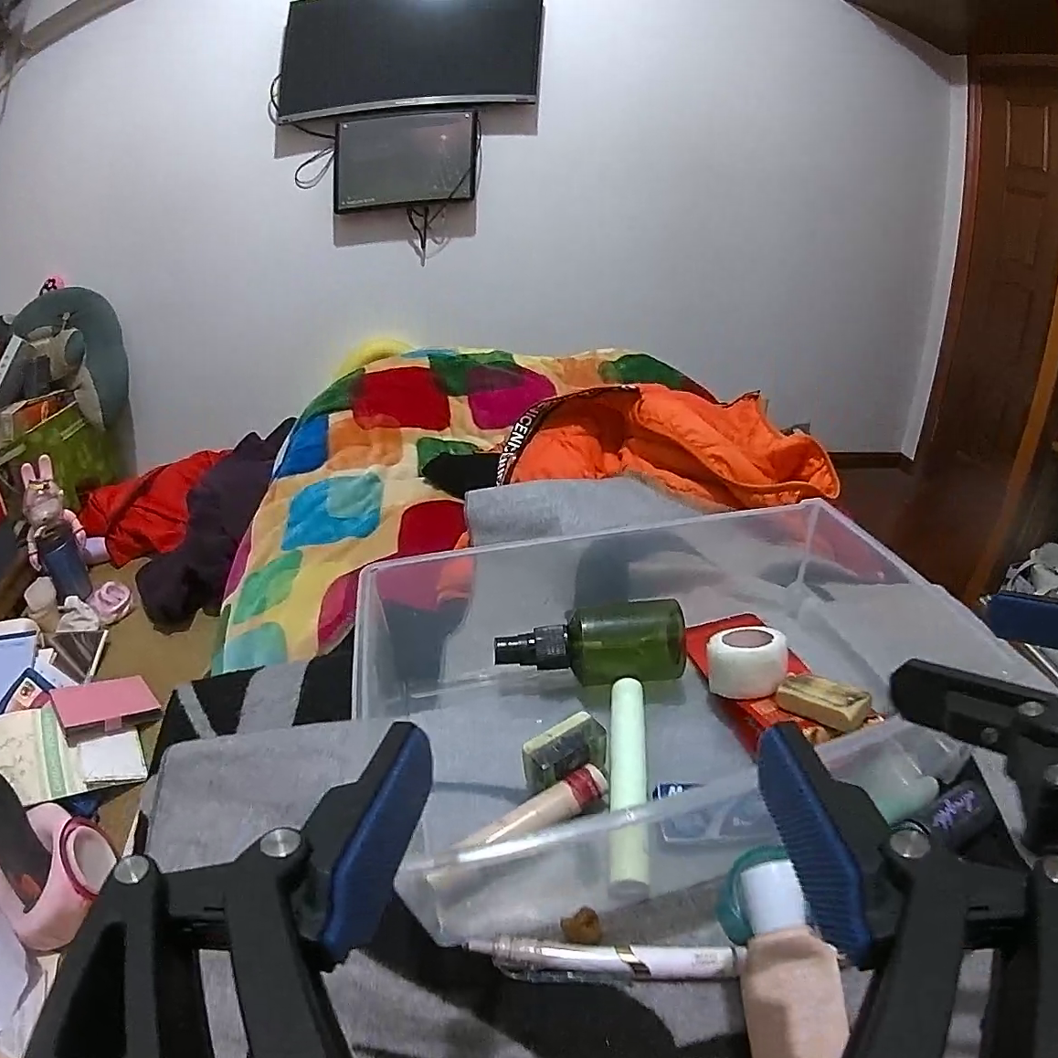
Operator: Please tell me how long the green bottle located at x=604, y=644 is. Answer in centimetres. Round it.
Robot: 9 centimetres.
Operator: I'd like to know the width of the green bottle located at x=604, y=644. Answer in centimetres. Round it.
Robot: 4 centimetres.
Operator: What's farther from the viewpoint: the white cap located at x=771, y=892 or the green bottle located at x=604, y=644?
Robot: The green bottle.
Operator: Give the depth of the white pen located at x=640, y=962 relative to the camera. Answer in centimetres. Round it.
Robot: 16 centimetres.
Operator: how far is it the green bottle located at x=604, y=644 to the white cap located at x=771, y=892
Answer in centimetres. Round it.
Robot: 15 centimetres.
